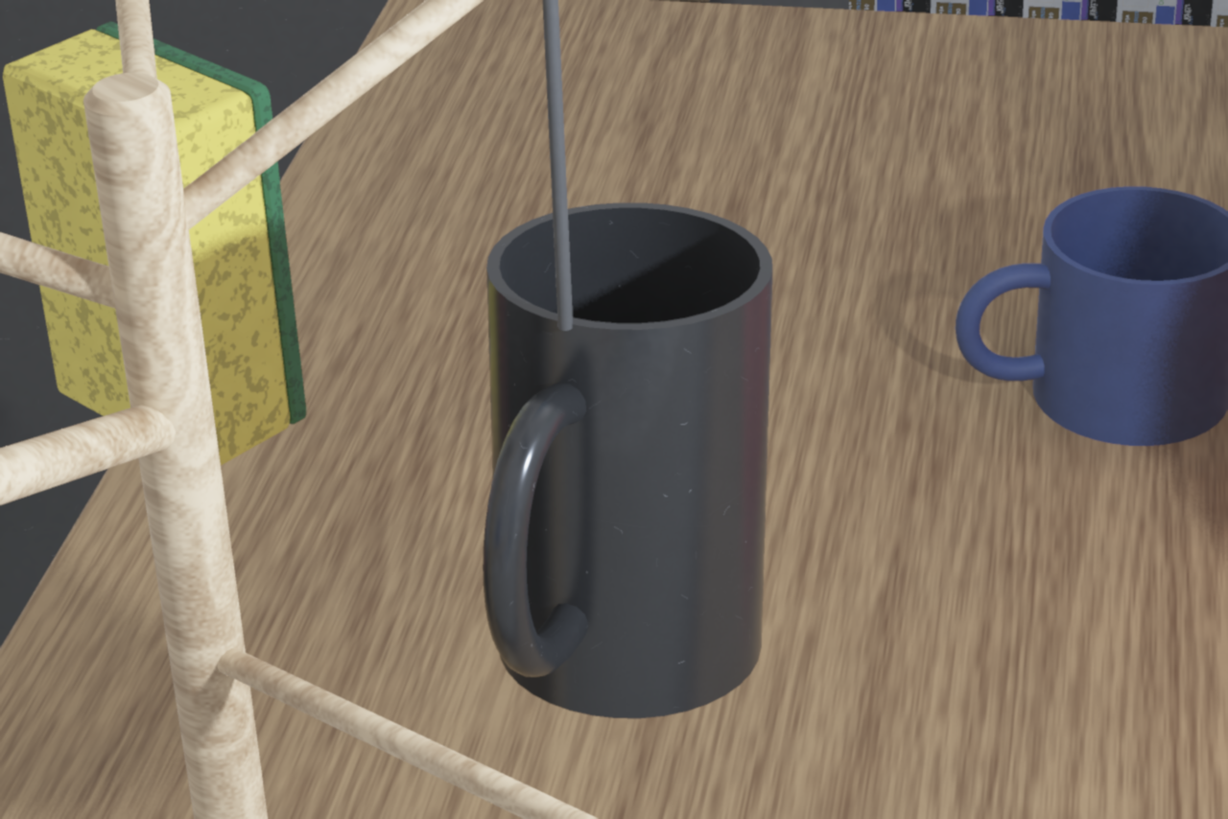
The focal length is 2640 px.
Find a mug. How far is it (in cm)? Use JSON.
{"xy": [628, 458], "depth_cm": 61.2}
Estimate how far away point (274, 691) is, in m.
0.572
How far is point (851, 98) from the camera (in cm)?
133.9
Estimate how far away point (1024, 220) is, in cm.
122.7
